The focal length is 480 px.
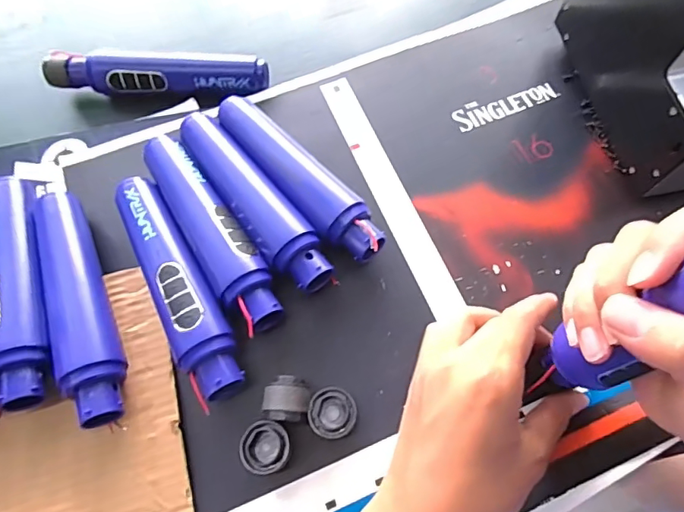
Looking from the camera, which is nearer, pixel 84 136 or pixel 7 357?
pixel 7 357

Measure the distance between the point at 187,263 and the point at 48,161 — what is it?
0.174m

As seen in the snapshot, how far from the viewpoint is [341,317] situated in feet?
1.163

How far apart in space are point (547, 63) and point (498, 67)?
1.70 inches

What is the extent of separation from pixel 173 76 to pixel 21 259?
188mm

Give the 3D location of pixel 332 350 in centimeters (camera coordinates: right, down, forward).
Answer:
(-0.6, 6.6, 34.4)

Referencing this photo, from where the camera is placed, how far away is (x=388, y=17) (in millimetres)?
721

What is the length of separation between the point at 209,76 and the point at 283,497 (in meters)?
0.330

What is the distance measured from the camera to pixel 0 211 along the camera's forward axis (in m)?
0.364

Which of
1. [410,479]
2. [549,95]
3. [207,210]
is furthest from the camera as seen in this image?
[549,95]

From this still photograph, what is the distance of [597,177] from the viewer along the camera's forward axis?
1.226 feet

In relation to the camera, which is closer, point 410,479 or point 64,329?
point 410,479

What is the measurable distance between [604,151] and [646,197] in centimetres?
5.1

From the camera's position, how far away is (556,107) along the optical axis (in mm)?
401

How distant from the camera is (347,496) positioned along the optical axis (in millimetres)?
304

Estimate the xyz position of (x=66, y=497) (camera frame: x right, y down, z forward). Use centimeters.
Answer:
(-16.8, 14.8, 30.5)

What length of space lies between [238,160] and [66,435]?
0.714 feet

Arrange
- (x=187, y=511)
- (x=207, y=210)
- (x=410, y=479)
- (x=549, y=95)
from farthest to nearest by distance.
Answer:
(x=549, y=95), (x=207, y=210), (x=187, y=511), (x=410, y=479)

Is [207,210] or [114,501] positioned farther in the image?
[207,210]

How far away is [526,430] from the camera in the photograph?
0.889ft

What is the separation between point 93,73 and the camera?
411mm

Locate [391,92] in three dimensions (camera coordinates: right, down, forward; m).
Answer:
(0.043, -0.143, 0.414)

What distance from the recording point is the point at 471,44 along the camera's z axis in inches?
16.98
